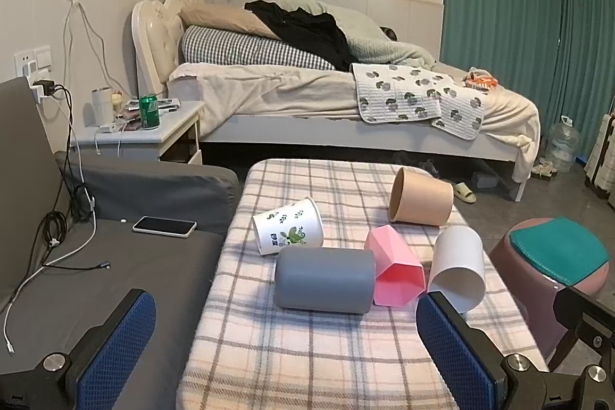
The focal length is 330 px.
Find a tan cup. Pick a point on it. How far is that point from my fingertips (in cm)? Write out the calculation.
Where the fingertips would meet: at (283, 287), depth ~ 13.1 cm
Tan cup: at (423, 196), depth ~ 46.8 cm
Ahead = object depth - fingertip depth = 46.8 - 13.1 = 33.7 cm
Right of the fingertips ~ 21.1 cm
Down from the fingertips ~ -4.3 cm
Distance = sqrt(ahead**2 + right**2 + down**2) = sqrt(33.7**2 + 21.1**2 + (-4.3)**2) = 40.0 cm
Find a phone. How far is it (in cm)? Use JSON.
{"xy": [163, 226], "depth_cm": 81.5}
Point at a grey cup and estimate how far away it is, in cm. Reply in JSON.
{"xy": [324, 279], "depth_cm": 32.3}
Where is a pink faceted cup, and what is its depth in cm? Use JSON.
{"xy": [393, 272], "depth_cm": 33.6}
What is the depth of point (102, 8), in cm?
102.5
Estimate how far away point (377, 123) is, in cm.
144.8
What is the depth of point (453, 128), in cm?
141.5
